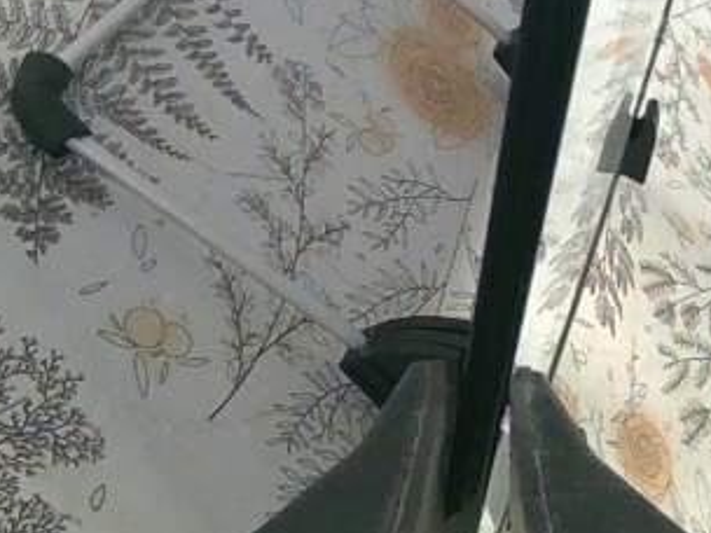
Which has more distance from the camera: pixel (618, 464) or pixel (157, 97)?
pixel (618, 464)
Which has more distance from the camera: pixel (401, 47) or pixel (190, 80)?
pixel (401, 47)
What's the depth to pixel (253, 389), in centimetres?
24.4
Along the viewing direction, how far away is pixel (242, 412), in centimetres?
23.8
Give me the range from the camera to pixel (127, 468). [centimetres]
21.6
